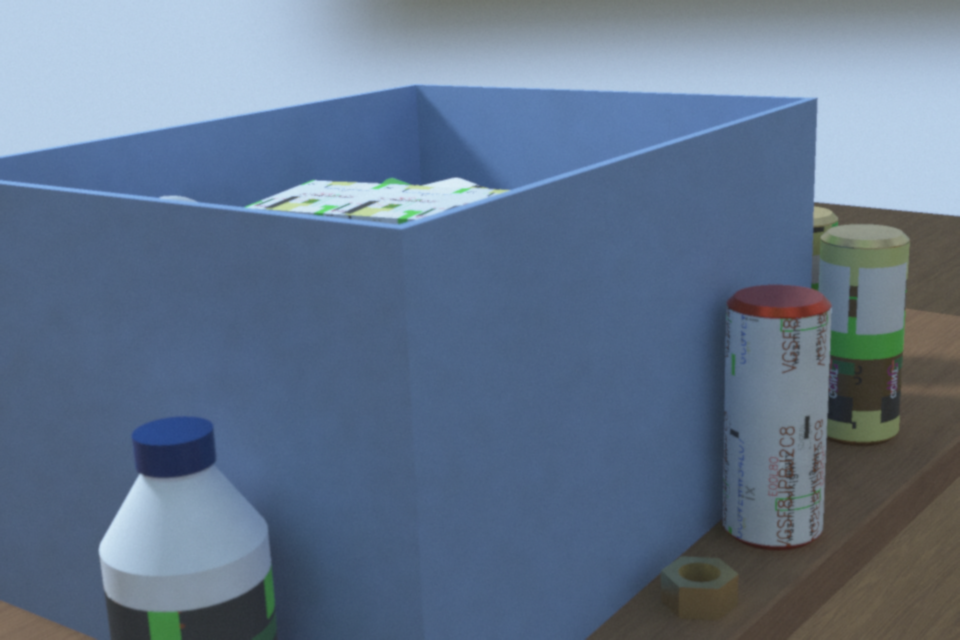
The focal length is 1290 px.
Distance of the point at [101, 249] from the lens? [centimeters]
54.4 cm
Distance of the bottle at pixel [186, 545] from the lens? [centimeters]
46.8 cm
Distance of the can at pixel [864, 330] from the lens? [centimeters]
79.2 cm
